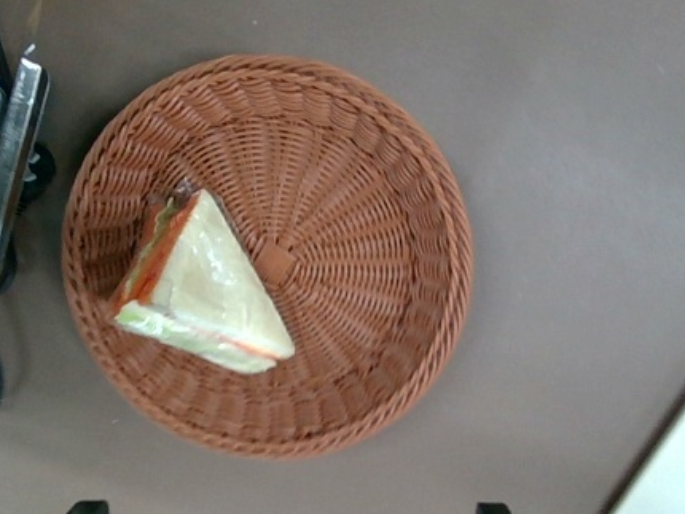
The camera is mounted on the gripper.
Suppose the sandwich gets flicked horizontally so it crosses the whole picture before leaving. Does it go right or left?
Right
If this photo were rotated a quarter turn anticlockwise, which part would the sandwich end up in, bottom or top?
Bottom
